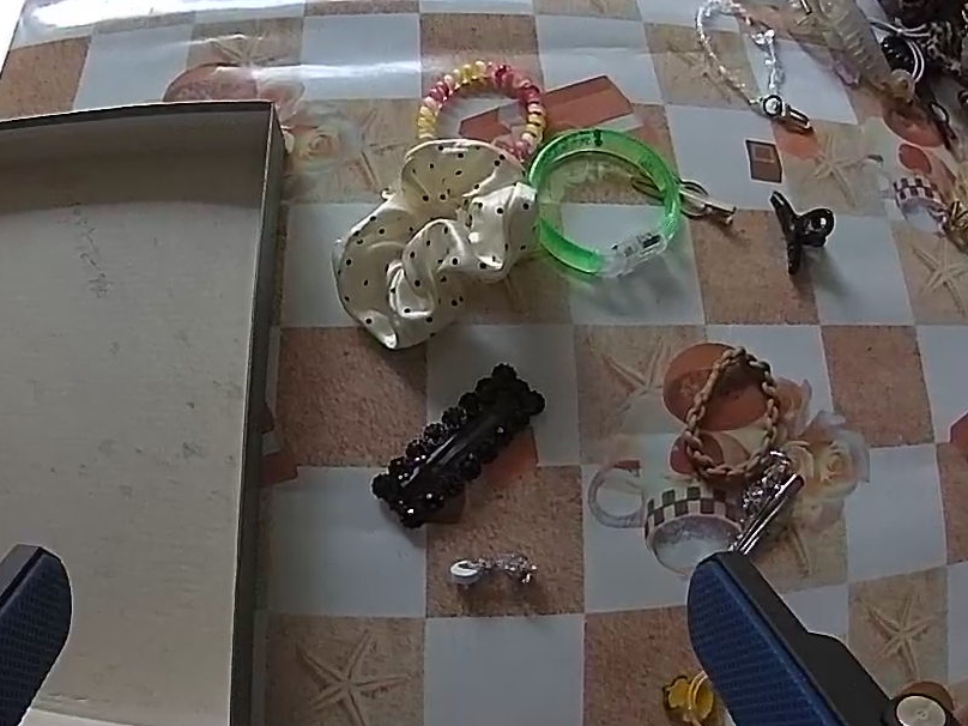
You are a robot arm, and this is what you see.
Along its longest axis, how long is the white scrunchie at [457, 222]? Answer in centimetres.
Roughly 9.9 cm at its longest.
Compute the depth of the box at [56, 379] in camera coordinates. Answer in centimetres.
The box at [56, 379] sits about 32.9 cm away.
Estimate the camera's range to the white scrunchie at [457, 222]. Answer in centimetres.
It's 30.1 cm away.
